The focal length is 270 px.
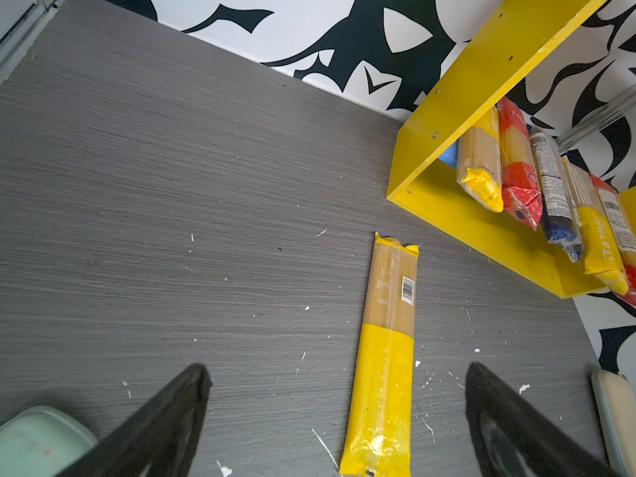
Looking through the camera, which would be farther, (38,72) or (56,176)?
(38,72)

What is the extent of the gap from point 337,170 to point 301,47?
0.262 metres

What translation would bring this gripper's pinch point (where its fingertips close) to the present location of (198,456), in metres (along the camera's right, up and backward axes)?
(-0.125, -0.157, -0.188)

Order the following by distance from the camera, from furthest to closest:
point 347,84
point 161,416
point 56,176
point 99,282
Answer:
point 347,84, point 56,176, point 99,282, point 161,416

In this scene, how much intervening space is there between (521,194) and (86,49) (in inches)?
26.64

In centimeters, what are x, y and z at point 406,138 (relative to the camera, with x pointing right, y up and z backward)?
(18.9, 19.7, -54.1)

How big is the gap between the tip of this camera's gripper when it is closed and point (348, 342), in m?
0.304

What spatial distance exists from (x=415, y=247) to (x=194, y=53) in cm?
52.0

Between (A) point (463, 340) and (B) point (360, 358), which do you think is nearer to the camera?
(B) point (360, 358)

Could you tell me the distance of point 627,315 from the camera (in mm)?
581

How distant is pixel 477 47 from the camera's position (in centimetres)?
40.6

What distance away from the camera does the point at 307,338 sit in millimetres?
366

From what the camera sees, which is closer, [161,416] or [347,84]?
[161,416]

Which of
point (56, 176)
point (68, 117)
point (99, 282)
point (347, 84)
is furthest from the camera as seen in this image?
point (347, 84)

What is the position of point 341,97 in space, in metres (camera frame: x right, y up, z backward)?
(0.055, 0.302, -0.592)

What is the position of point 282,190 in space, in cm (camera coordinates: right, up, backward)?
(-5.7, 7.6, -44.1)

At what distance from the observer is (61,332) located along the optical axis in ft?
0.929

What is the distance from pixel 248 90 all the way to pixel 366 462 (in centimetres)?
56.8

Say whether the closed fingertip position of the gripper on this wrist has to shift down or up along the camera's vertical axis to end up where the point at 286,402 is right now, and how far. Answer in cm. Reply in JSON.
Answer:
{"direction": "down", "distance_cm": 13.6}

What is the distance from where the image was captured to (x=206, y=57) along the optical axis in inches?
19.31

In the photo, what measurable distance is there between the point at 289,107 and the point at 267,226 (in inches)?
9.88

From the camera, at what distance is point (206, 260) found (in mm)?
357

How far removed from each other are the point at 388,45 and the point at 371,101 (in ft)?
0.407

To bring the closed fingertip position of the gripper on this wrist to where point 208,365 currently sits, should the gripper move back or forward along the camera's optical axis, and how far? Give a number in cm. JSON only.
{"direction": "forward", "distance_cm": 21.9}

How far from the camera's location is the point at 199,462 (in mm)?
282

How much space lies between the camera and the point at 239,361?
0.328 metres

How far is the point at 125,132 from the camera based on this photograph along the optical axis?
1.255 ft
